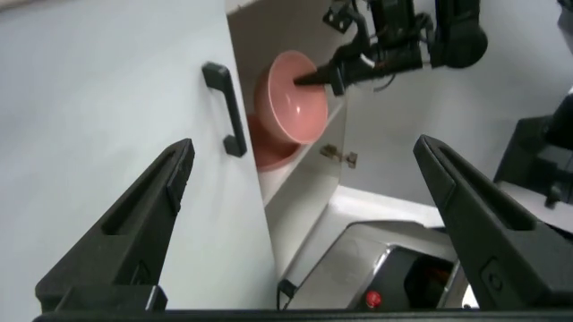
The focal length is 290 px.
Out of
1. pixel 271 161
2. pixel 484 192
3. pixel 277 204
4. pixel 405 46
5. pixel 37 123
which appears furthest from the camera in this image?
pixel 277 204

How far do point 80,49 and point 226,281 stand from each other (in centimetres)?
32.9

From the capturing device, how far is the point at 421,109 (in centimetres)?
63.8

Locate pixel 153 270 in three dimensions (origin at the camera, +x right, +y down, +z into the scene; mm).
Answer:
(-40, 32, 87)

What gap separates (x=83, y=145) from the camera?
0.182m

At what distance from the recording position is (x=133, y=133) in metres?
0.212

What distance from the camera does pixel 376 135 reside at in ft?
2.359

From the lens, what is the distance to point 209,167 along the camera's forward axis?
0.300m

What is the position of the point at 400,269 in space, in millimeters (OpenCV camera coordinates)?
(235, 219, 605)

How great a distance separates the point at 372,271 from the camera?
0.602 metres

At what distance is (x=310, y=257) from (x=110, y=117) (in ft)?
2.377

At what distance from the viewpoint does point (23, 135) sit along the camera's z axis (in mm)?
154

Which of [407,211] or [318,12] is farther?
[407,211]

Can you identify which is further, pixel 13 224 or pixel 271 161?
pixel 271 161

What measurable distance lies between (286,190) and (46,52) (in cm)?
71.5

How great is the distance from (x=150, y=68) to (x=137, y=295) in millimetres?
186

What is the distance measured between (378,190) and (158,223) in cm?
80.4

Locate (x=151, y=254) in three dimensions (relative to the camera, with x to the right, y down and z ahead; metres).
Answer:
(-0.040, 0.027, 0.086)

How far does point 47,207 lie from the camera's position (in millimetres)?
174

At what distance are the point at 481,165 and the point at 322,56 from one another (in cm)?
44.4

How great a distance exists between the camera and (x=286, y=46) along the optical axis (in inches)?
26.40

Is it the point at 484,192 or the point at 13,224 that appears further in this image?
the point at 13,224

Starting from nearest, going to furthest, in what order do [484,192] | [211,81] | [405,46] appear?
[484,192]
[211,81]
[405,46]
